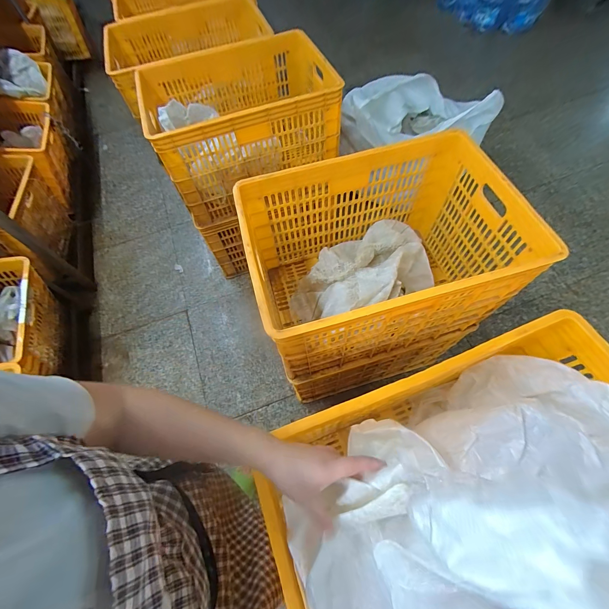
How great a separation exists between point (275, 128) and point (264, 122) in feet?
0.157

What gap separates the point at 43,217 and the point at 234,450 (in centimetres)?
200.8

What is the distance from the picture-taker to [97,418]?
306 millimetres

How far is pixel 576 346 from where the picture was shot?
22.26 inches

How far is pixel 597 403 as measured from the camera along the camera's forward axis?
51.6cm

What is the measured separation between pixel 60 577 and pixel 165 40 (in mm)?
2098

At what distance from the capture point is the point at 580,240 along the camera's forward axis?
5.292ft

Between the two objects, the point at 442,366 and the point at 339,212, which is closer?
the point at 442,366

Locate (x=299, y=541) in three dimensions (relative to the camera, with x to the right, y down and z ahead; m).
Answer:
(-0.007, 0.347, 0.427)

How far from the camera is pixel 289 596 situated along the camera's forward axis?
0.400 meters

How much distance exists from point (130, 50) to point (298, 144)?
1218 millimetres

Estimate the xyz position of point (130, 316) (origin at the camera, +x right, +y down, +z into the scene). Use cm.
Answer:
(-95.2, 6.4, 159.2)

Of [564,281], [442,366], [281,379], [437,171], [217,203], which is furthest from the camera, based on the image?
[564,281]

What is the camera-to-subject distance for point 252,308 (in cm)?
152.5

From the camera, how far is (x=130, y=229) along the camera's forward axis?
6.359 feet

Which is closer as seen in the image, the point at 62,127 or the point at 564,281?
the point at 564,281

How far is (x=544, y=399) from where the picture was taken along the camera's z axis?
57.5 centimetres

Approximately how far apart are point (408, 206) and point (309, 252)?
0.390 meters

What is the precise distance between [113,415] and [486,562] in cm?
36.1

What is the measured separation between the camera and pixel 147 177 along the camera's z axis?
2.187 meters

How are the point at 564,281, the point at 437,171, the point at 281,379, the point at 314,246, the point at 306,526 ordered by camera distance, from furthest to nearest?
the point at 564,281 > the point at 281,379 > the point at 314,246 > the point at 437,171 > the point at 306,526

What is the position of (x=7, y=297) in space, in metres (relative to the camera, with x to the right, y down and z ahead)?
(-1.173, -0.026, 1.148)

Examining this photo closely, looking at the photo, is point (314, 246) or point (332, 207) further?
point (314, 246)
